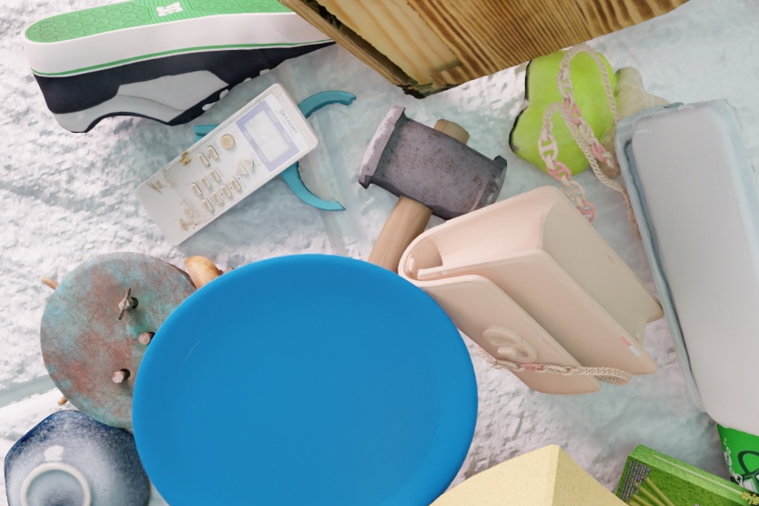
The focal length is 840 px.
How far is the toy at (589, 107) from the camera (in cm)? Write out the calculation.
Endpoints: (524, 104), (667, 104)
True span ≈ 10.2 cm
Apparent span = 667 - 524 = 143 px
Distance = focal length · true span / apparent span = 840 · 10.2 / 143 = 59.9 cm
